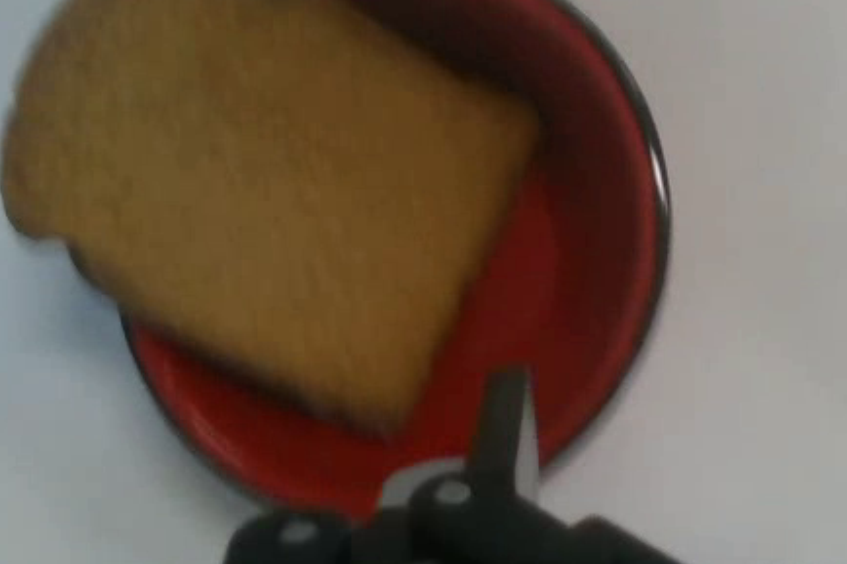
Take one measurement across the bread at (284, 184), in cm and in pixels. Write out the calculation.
Actual size ≈ 12.6 cm
Opposite edges: (27, 61), (472, 274)
Size in pixels = sqrt((472 - 27)^2 + (274 - 61)^2) = 493 px
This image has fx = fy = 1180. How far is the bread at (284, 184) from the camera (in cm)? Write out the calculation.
Depth = focal length * actual size / size in pixels = 1180 * 12.6 / 493 = 30.2 cm
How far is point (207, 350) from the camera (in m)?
0.30
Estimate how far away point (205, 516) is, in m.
0.36
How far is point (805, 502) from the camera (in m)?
0.34
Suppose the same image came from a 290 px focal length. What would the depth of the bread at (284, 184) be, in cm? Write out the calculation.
Depth = focal length * actual size / size in pixels = 290 * 12.6 / 493 = 7.4 cm
